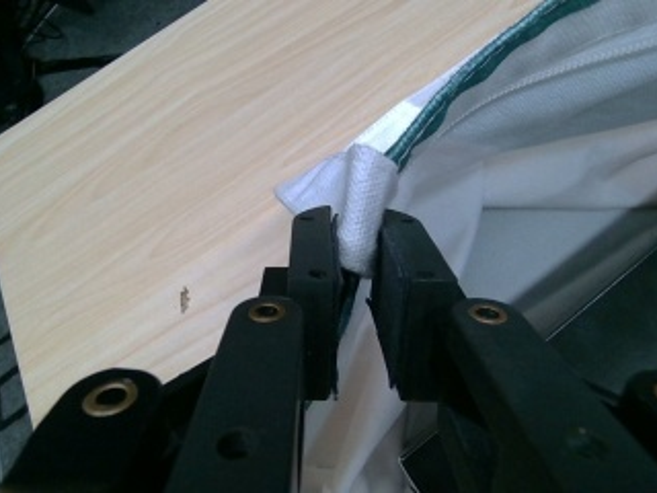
Please compute the straight-line distance between the spot at (144, 333) and the spot at (198, 335).
A. 1.8 centimetres
B. 6.9 centimetres
C. 3.5 centimetres
C
Guess how far the spot at (173, 163) is from the lens.
A. 30.2 centimetres
B. 14.6 centimetres
C. 62.6 centimetres
A
Camera-to-spot at (518, 302) range?
A. 21.8 centimetres
B. 46.3 centimetres
A
The spot at (565, 395) or the spot at (144, 333): which one is nearer the camera?
A. the spot at (144, 333)
B. the spot at (565, 395)
B
Checking: how far is the spot at (565, 395) from the spot at (518, 302)?
A. 8.7 centimetres
B. 17.3 centimetres
B
From the camera, how far is the spot at (257, 233)?
A. 18.0 centimetres
B. 26.7 centimetres
B
